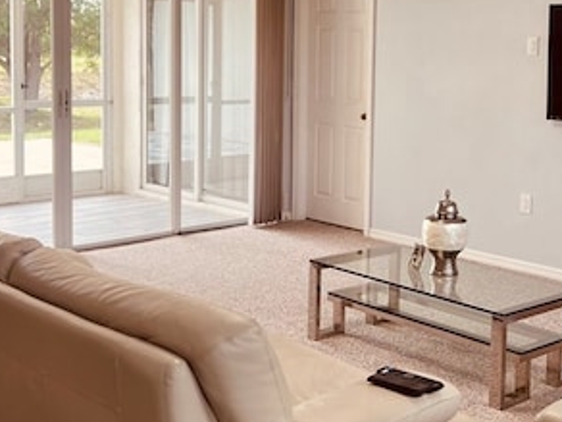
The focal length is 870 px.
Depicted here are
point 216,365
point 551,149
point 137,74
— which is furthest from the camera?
point 137,74

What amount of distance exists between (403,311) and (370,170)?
108 inches

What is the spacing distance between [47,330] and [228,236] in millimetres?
4393

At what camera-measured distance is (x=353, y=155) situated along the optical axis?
679 cm

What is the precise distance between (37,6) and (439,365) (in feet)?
11.4

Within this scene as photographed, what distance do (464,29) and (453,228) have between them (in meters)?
2.29

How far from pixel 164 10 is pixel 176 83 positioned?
541 mm

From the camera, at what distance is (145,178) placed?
6.50 metres

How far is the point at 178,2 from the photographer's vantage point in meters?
6.38

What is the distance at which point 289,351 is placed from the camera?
288 centimetres

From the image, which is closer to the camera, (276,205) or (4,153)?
(4,153)

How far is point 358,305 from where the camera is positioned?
4.04 meters

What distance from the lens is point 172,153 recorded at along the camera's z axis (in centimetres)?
656

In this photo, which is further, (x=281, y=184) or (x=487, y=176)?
(x=281, y=184)

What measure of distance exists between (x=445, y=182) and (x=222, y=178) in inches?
73.9

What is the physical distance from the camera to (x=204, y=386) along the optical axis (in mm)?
1963

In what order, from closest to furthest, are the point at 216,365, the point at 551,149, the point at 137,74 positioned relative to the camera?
the point at 216,365 → the point at 551,149 → the point at 137,74

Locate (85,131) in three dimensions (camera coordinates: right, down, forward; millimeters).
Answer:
(-1323, -548, 6077)

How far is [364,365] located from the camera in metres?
3.99

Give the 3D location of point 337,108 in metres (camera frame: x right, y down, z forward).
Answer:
(0.45, -0.81, 6.86)

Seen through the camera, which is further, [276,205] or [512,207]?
[276,205]

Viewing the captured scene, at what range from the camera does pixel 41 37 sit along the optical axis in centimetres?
573

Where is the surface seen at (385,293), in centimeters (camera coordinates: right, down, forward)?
(51, 40, 421)
